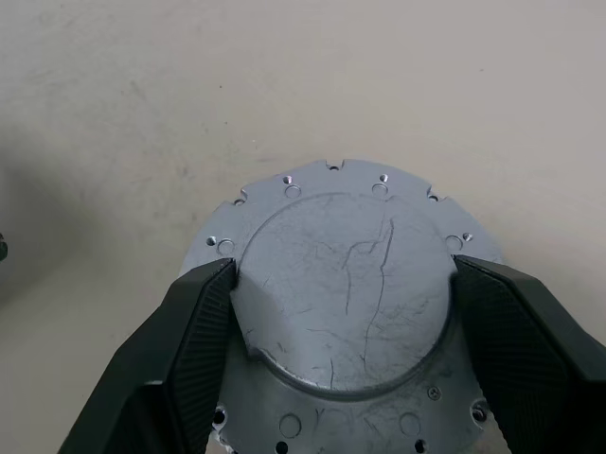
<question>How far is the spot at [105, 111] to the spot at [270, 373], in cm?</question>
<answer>Approx. 16.2 cm</answer>
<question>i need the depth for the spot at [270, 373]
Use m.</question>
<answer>Approx. 0.086 m</answer>
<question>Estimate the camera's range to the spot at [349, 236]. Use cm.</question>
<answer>Approx. 9.9 cm</answer>
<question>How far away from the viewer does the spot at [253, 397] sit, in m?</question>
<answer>Approx. 0.084 m</answer>
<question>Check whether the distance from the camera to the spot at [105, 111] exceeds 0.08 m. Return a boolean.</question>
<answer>True</answer>
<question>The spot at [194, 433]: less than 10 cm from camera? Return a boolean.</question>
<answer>True</answer>
